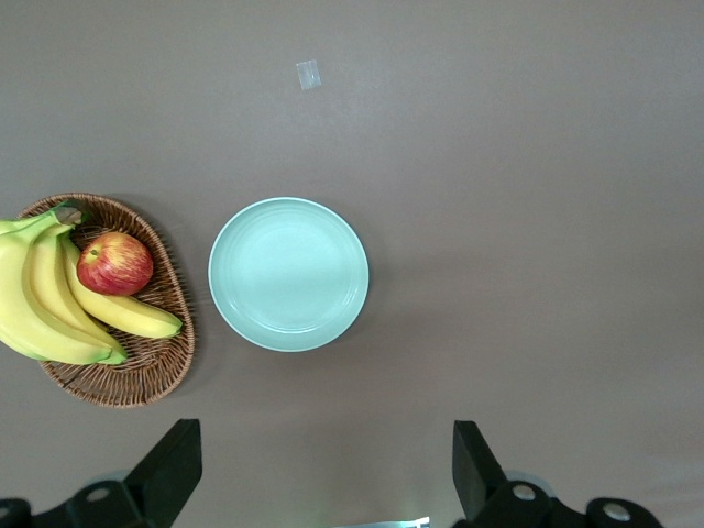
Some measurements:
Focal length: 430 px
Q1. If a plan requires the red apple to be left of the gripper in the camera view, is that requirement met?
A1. yes

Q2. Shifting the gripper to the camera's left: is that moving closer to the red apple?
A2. yes

